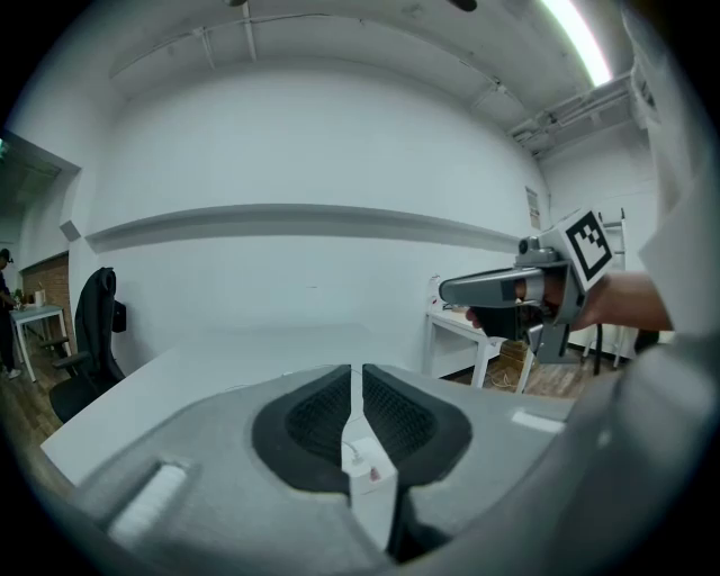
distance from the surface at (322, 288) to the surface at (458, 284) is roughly 1.051 metres
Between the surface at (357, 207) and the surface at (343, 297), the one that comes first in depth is the surface at (357, 207).
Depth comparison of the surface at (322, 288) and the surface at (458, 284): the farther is the surface at (322, 288).
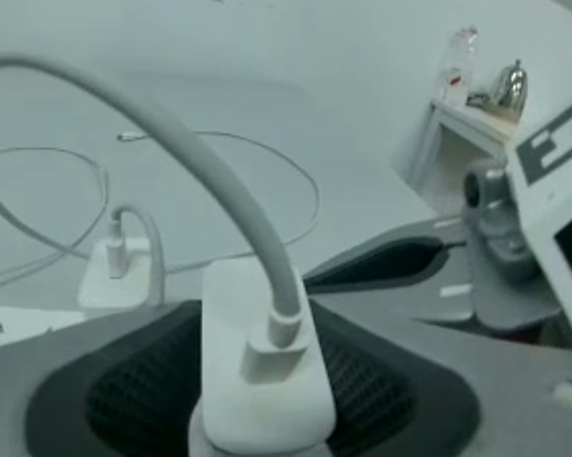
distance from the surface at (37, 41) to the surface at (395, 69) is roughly 1.327 metres
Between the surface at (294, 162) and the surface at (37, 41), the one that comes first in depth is the surface at (294, 162).
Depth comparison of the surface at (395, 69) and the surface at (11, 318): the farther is the surface at (395, 69).
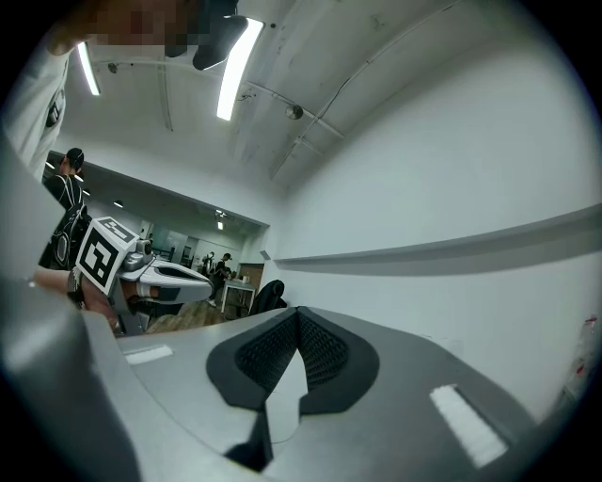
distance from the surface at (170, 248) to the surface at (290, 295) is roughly 5.775 metres
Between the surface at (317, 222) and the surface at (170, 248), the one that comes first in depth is the surface at (317, 222).
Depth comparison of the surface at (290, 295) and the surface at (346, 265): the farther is the surface at (290, 295).
